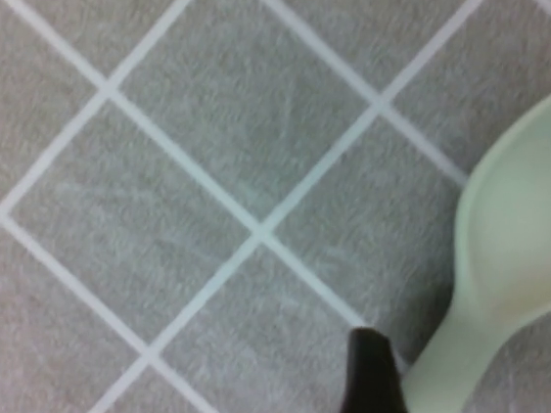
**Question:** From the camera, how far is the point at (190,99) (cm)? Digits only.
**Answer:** 13.9

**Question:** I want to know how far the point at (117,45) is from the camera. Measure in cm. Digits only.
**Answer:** 14.0

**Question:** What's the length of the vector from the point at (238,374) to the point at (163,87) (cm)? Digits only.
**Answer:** 7.0

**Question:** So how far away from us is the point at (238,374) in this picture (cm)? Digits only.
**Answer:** 14.1

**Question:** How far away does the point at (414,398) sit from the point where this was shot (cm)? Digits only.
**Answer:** 12.7

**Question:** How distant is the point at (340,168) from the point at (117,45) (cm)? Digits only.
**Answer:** 5.9

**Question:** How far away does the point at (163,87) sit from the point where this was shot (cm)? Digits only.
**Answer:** 13.9

